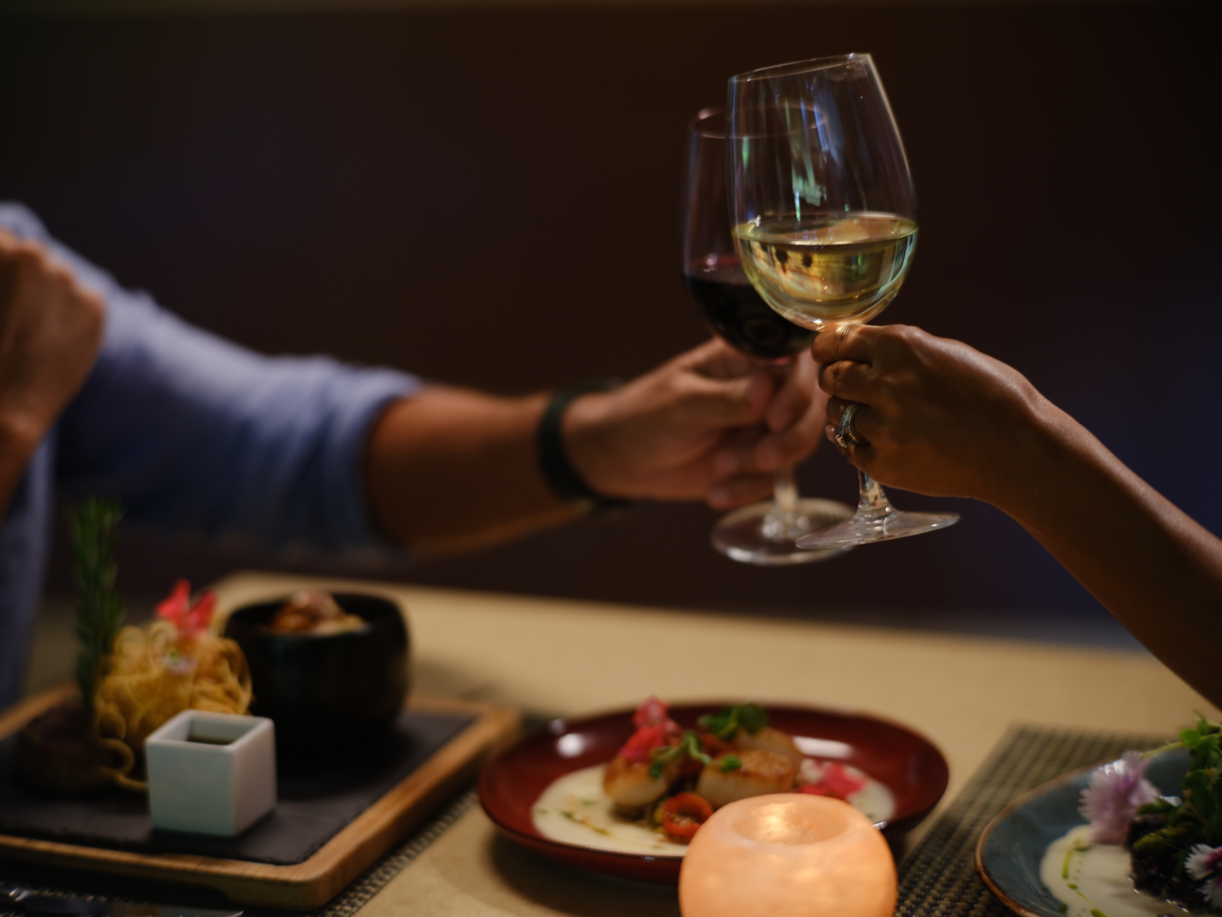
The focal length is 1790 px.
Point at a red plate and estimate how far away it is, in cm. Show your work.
Pixel: (615, 729)
Opposite edges: (479, 791), (945, 758)
Span in the image = √((945 − 479)² + (791 − 758)²) = 467 px
Real span ≈ 23.2 cm
Depth = focal length × real span ÷ span in the image = 1790 × 23.2 ÷ 467 = 88.9 cm
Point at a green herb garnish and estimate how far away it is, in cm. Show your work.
Pixel: (95, 589)
Opposite edges: (91, 714), (95, 499)
Span in the image = √((95 − 91)² + (714 − 499)²) = 215 px
Real span ≈ 10.9 cm
Depth = focal length × real span ÷ span in the image = 1790 × 10.9 ÷ 215 = 90.7 cm
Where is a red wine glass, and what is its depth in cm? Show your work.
Pixel: (753, 340)
Opposite edges: (698, 116), (790, 560)
Span in the image = √((790 − 698)² + (560 − 116)²) = 453 px
Real span ≈ 23.5 cm
Depth = focal length × real span ÷ span in the image = 1790 × 23.5 ÷ 453 = 92.9 cm
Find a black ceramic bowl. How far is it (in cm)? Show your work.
Pixel: (325, 671)
Opposite edges: (247, 661), (408, 676)
Span in the image = √((408 − 247)² + (676 − 661)²) = 162 px
Real span ≈ 8.1 cm
Depth = focal length × real span ÷ span in the image = 1790 × 8.1 ÷ 162 = 89.5 cm
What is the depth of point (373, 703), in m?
0.91
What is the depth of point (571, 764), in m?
0.91
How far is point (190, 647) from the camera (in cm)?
91.8
